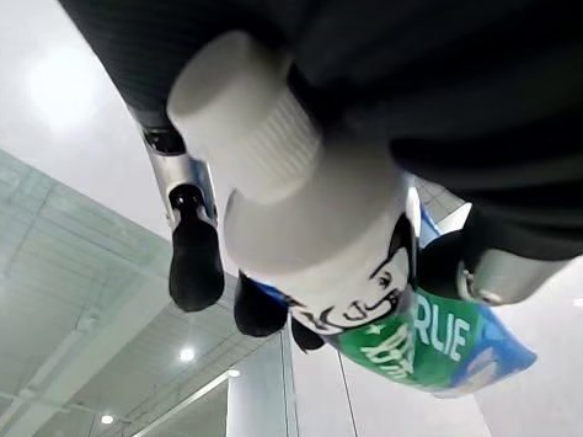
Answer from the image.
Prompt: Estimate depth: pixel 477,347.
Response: The camera is 6.3in from pixel 477,347.

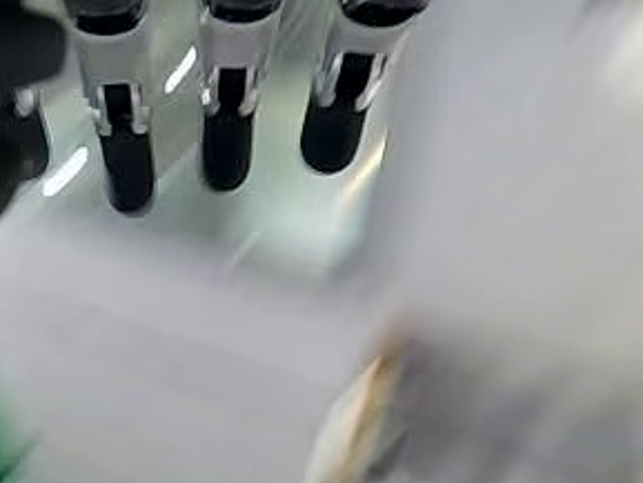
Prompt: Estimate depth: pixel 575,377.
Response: The camera is 26.7in from pixel 575,377.

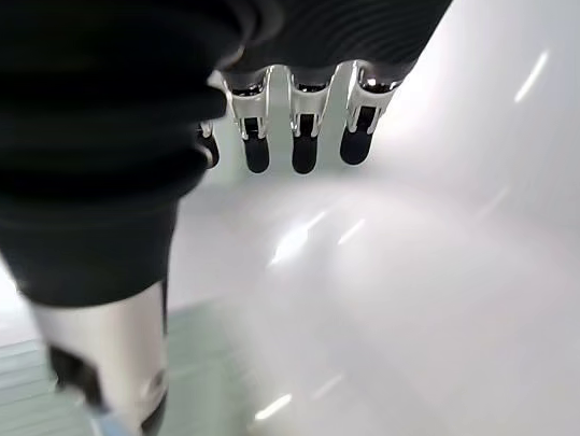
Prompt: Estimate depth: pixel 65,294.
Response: The camera is 2.5in from pixel 65,294.

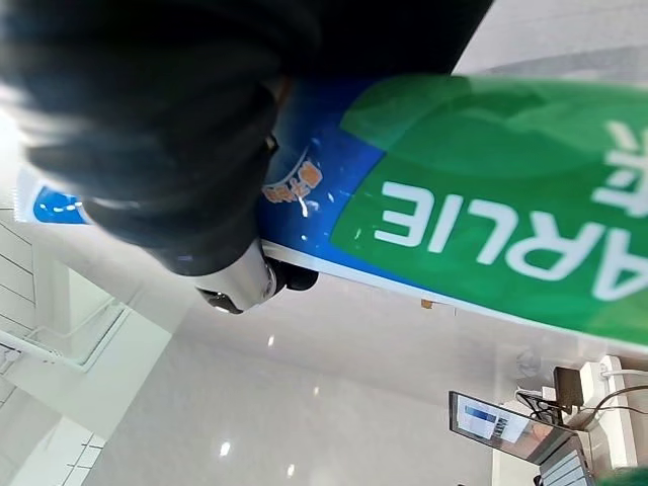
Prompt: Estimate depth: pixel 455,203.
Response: The camera is 3.2in from pixel 455,203.

